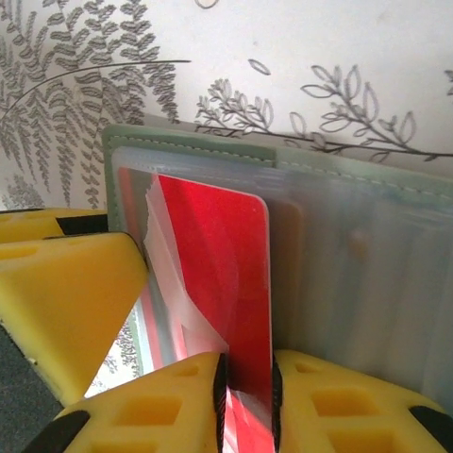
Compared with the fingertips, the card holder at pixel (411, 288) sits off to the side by 1 inch right.
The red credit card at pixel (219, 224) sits 3 inches from the camera.
